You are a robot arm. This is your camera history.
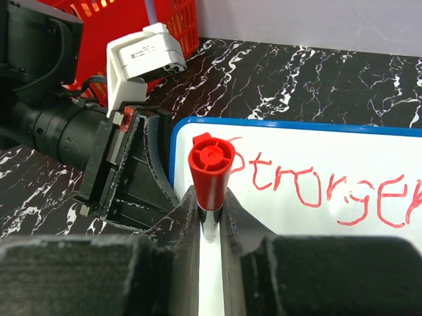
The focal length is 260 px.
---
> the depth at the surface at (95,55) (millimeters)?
408
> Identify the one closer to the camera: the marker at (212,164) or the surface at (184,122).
marker at (212,164)
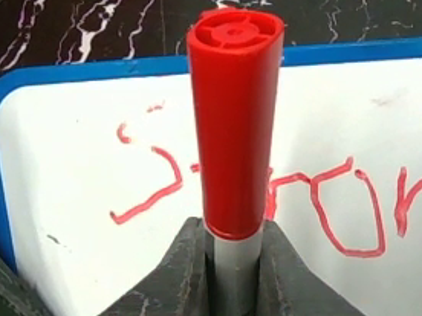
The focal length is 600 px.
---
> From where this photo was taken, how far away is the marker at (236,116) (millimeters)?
74
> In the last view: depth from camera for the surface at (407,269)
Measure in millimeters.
175
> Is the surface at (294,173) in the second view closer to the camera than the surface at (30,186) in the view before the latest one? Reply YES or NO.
YES.
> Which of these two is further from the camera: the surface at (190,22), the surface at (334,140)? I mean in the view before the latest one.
surface at (190,22)
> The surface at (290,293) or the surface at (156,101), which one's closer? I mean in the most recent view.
surface at (290,293)
